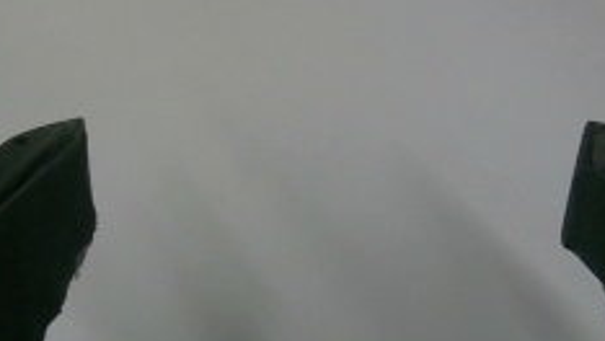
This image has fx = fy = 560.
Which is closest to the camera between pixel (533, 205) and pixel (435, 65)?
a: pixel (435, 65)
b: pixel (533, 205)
b
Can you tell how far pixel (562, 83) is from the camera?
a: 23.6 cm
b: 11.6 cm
a
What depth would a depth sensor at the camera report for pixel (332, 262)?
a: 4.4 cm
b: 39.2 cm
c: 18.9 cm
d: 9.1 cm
c
